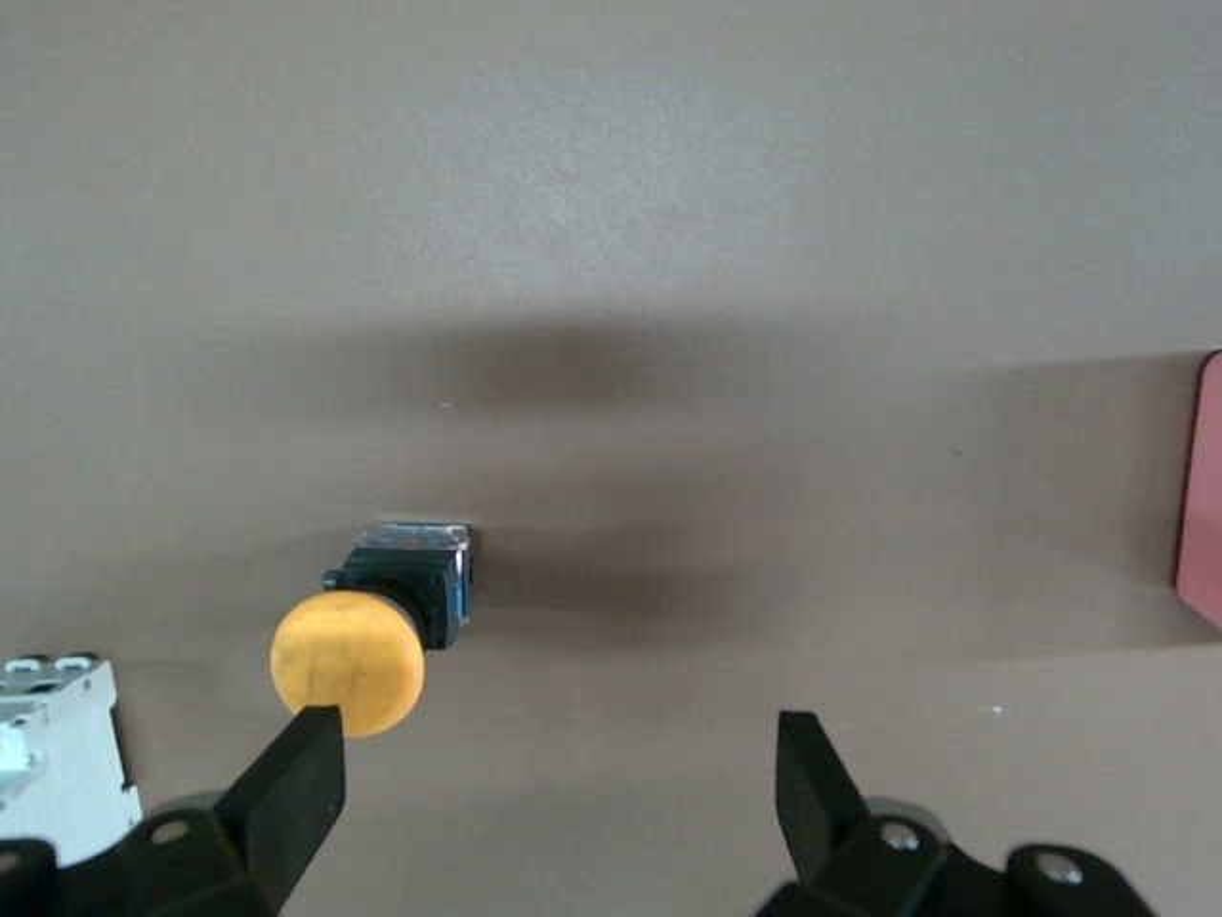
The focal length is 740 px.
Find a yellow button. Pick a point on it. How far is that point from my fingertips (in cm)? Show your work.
Where the fingertips would meet: pixel (567, 730), depth ≈ 16.4 cm
Yellow button: pixel (346, 648), depth ≈ 18.2 cm
Forward = object depth - fingertip depth = 18.2 - 16.4 = 1.8 cm
Right of the fingertips ≈ -5.6 cm
Down from the fingertips ≈ -1.4 cm
Total distance = √(forward² + right² + down²) = √(1.8² + (-5.6)² + (-1.4)²) = 6.0 cm
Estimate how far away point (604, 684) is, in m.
0.28
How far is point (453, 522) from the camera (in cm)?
25.8
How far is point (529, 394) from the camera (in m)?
0.25
